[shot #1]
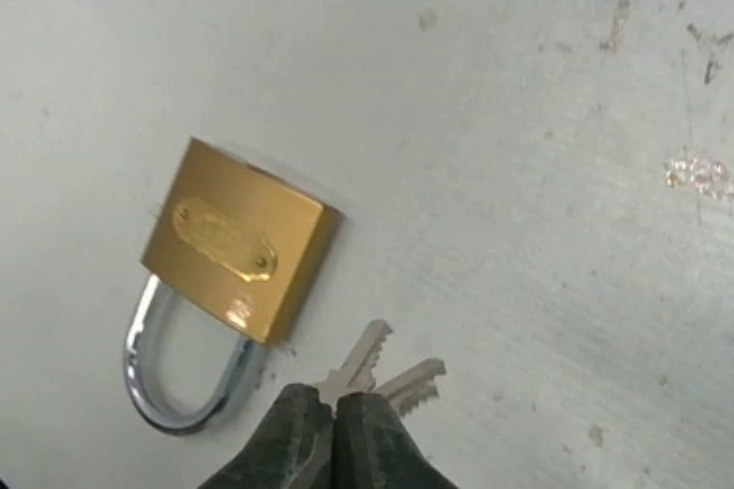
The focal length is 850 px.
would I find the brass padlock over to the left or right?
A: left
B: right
A
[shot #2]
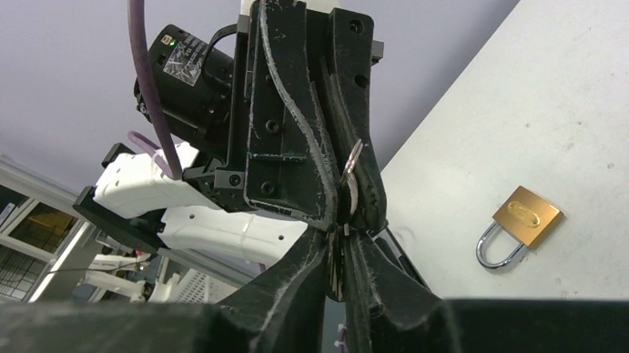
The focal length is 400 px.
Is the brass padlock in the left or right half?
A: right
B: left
A
